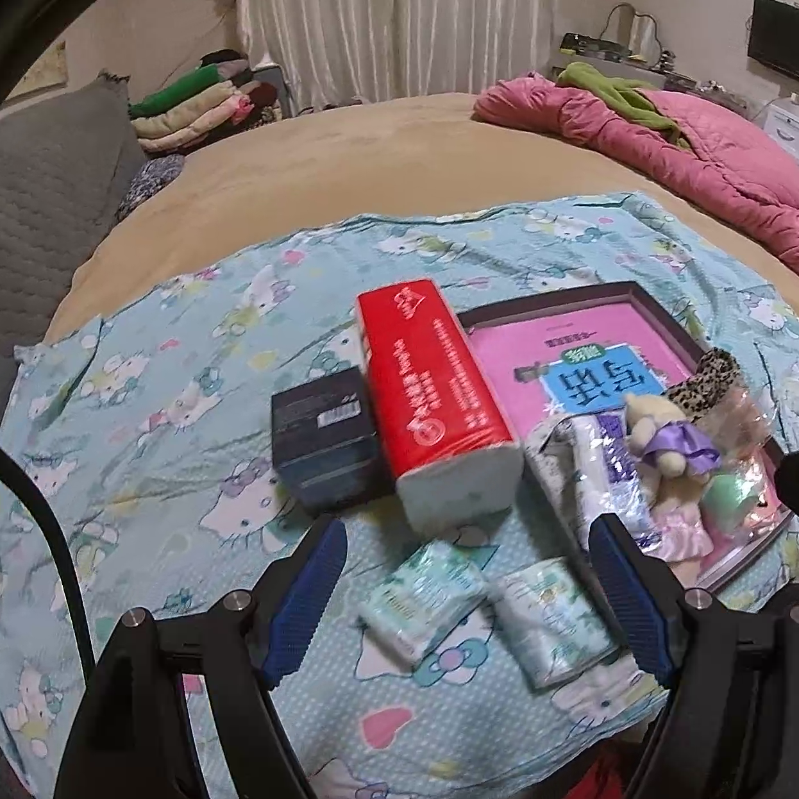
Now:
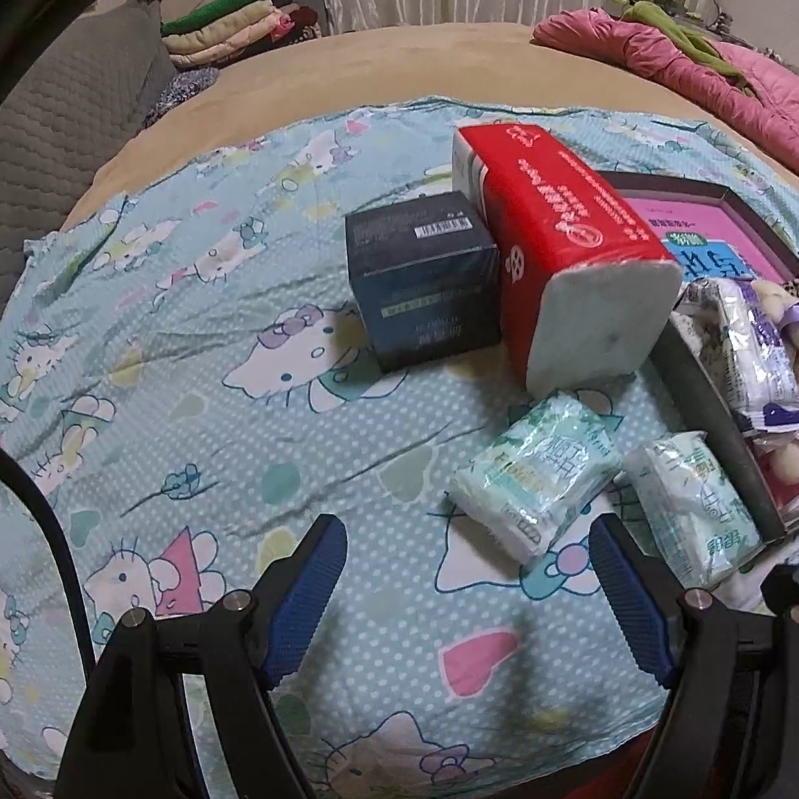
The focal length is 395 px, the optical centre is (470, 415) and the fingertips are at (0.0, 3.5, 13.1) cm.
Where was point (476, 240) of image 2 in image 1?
[361, 428]
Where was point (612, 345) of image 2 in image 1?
[477, 498]
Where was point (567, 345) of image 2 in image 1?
[435, 507]
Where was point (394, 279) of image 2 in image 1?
[304, 464]
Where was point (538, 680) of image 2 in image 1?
[430, 741]
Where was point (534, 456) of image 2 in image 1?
[410, 592]
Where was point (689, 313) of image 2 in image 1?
[555, 453]
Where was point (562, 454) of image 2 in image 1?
[430, 591]
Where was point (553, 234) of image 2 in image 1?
[404, 435]
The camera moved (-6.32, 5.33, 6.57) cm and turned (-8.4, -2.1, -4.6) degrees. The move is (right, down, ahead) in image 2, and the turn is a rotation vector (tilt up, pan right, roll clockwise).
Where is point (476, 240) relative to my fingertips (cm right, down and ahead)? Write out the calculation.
In image 1: (361, 428)
Lens distortion: too large to triangulate
Depth ≈ 18.2 cm
Right of the camera ≈ 0.3 cm
Down from the camera ≈ -8.6 cm
From the fingertips = (right, down, depth) - fingertips = (0.3, -8.6, 18.2) - (0.0, 3.5, 13.1) = (0.3, -12.1, 5.1) cm
Between the fingers? no
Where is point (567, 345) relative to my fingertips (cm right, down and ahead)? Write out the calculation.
In image 1: (435, 507)
Lens distortion: small
With the camera's turn undone = (435, 507) rotated by (8.4, 2.1, 4.6) degrees = (445, 445)
Shift in x = 445 - 567 = -122 px
Pixels from centre = 445 - 470 = -25 px
Depth = (focal length · move right - pixels from centre · move ahead) / shift = (395 · (-6.32) - (-25) · 6.57) / (-122) = (-2496.4 - (-164.25)) / (-122) = -2332.15 / (-122) = 19.1 cm
Right of the camera = (x - centre x) · depth / focal length = (567 - 470) · 19.1 / 395 = 4.7 cm
Down from the camera = (y - centre y) · depth / focal length = (345 - 415) · 19.1 / 395 = -3.4 cm
From the fingertips = (right, down, depth) - fingertips = (4.7, -3.4, 19.1) - (0.0, 3.5, 13.1) = (4.7, -6.9, 6.0) cm
Between the fingers? no
